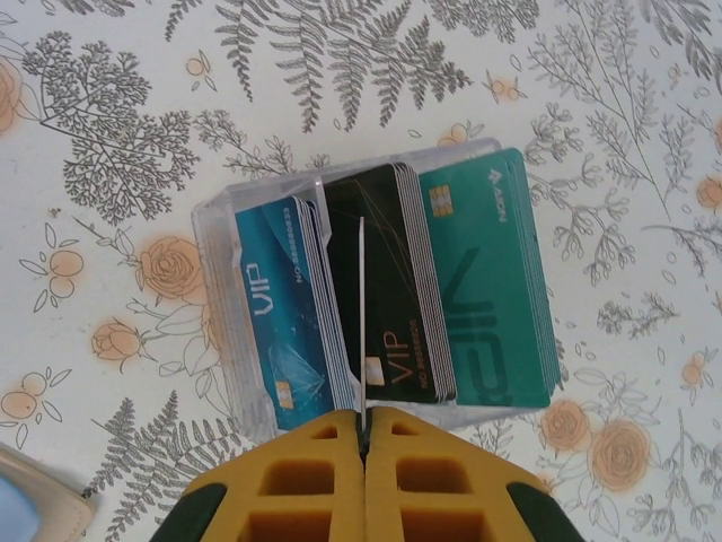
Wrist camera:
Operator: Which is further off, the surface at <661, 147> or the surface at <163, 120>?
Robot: surface at <661, 147>
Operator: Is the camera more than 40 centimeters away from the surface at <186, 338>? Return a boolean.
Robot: False
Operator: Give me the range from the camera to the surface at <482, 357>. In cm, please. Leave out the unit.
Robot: 16.7
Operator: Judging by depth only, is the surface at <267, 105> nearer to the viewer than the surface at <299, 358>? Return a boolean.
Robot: False
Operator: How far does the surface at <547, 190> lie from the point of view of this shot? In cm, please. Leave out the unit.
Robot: 23.8
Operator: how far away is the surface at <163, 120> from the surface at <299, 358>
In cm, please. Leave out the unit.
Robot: 12.2
